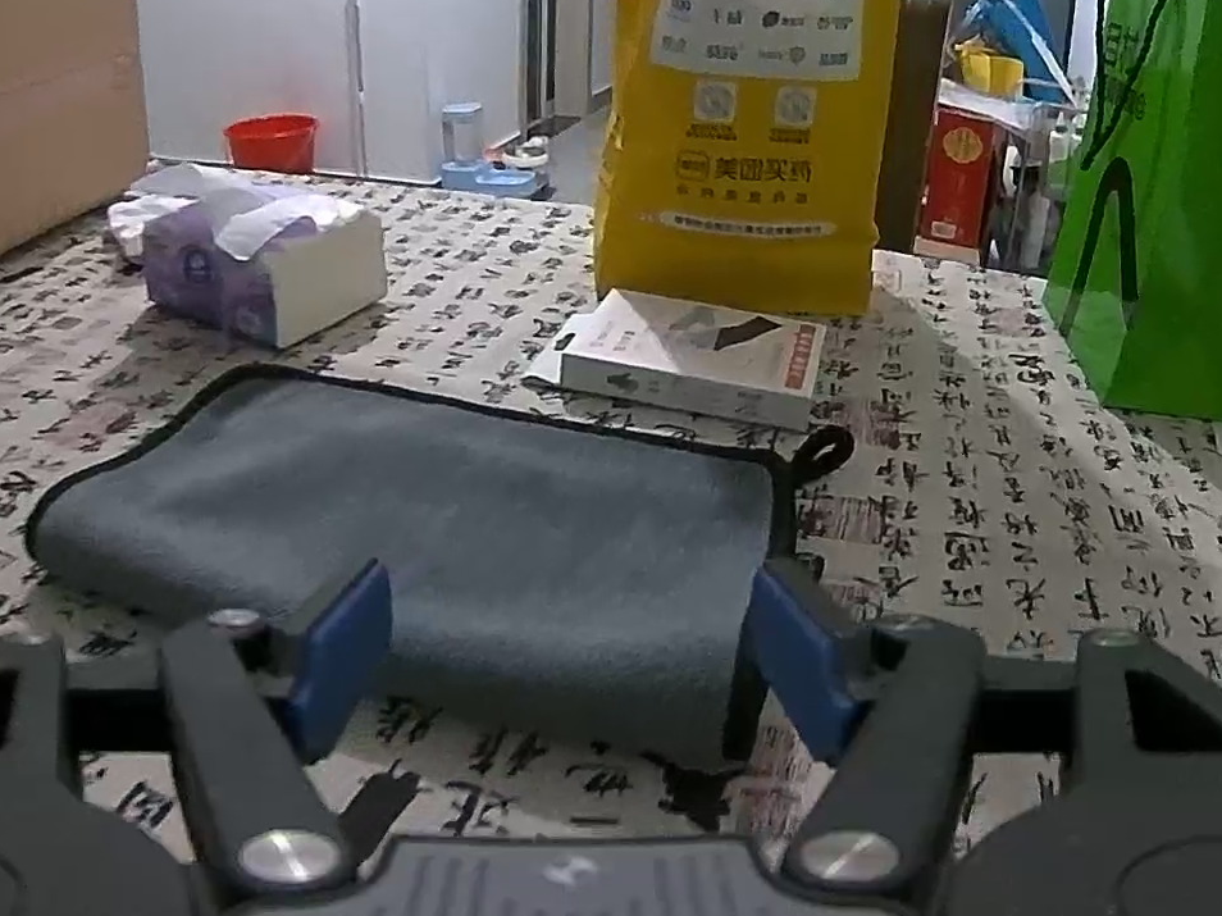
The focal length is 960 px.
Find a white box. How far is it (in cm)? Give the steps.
Position in the image: (724, 361)
Endpoints: (570, 337), (817, 378)
Span in pixels = sqrt((817 - 570)^2 + (378 - 337)^2) = 250 px
True span: about 13.3 cm
Depth = focal length * true span / span in pixels = 960 * 13.3 / 250 = 51.1 cm
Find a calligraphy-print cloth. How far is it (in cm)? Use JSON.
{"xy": [1036, 529], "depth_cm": 39.9}
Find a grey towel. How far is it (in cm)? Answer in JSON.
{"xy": [574, 570], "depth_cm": 34.9}
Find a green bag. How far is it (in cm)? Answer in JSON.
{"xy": [1172, 235], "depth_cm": 45.5}
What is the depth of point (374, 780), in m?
0.277
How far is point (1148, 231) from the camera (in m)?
0.470
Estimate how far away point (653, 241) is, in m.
0.584
